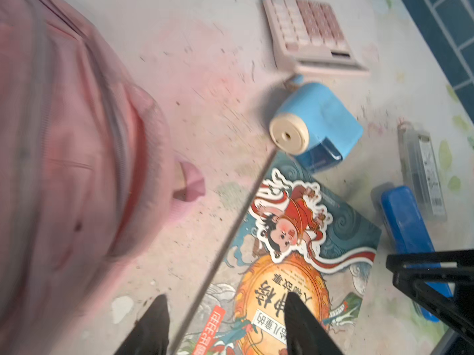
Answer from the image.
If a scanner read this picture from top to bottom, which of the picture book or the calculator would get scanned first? The calculator.
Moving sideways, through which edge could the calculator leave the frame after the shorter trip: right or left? Right.
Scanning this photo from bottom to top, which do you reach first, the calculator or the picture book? The picture book.
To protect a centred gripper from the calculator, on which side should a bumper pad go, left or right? Right.
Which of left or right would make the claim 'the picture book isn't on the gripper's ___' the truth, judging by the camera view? Left.
